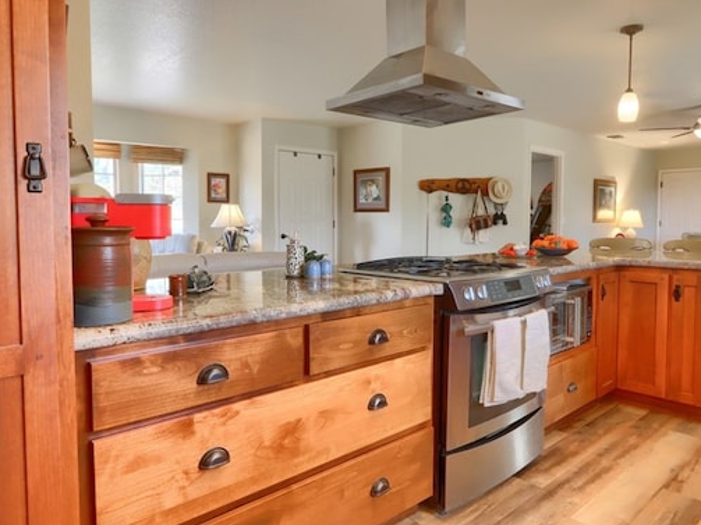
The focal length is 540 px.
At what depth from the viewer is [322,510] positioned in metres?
1.59

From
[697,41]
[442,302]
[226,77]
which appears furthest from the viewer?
[226,77]

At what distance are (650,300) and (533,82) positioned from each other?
251 cm

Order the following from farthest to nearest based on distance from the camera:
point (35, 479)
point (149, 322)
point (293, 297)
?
point (293, 297), point (149, 322), point (35, 479)

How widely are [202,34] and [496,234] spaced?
4.17 meters

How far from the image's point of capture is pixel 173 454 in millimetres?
1250

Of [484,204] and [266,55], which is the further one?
[484,204]

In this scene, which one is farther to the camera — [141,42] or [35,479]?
[141,42]

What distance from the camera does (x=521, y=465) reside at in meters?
2.24

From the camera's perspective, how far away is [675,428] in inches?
111

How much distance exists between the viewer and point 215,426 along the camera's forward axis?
52.0 inches

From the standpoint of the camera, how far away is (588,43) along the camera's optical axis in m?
3.76

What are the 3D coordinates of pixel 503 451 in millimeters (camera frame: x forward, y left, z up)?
(2134, -608, -753)

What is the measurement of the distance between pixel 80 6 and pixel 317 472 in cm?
241

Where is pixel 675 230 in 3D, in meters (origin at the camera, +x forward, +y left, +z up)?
(9.11, -5.47, 0.54)

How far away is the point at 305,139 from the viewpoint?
6.95 meters

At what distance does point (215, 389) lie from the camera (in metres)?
1.32

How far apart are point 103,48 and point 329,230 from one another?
12.6ft

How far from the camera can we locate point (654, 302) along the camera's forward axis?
3003 mm

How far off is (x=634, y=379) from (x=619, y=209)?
237 inches

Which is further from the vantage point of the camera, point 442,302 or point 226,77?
point 226,77

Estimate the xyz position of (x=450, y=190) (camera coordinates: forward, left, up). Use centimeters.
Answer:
(601, -111, 81)

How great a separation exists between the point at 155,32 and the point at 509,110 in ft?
7.97
